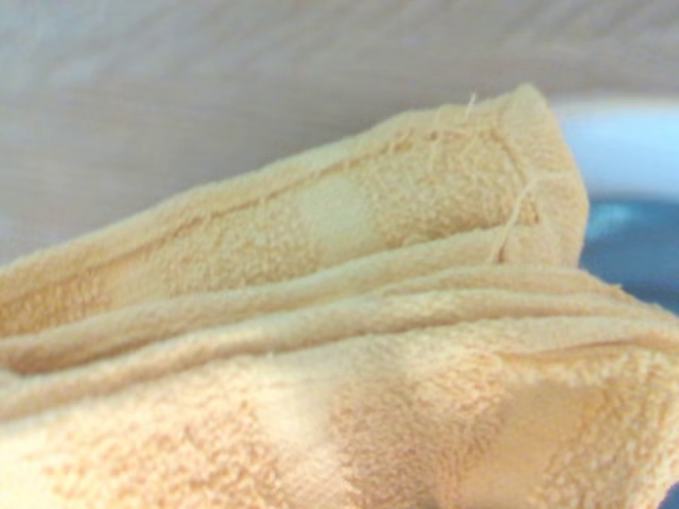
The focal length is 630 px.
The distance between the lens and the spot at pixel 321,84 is 172 millimetres.
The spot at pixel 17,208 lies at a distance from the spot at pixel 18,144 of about 17 millimetres.
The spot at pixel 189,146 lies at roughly 170 millimetres from the camera.
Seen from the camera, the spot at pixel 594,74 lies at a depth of 176 millimetres.
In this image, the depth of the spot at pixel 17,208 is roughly 167 millimetres.
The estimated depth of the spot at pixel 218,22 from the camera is 170 millimetres.
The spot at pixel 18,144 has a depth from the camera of 167 millimetres.
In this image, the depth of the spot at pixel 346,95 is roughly 173 millimetres.
